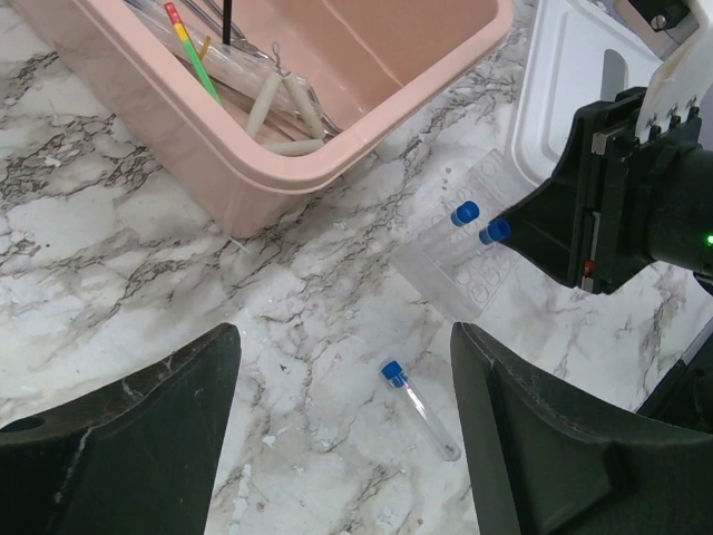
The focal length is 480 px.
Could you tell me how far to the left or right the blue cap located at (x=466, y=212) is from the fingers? Right by 2.7 inches.
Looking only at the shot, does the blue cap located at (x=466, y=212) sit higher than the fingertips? Yes.
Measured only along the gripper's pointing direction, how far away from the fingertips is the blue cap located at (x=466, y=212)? Approximately 5.7 inches.
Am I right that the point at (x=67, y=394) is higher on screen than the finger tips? No.
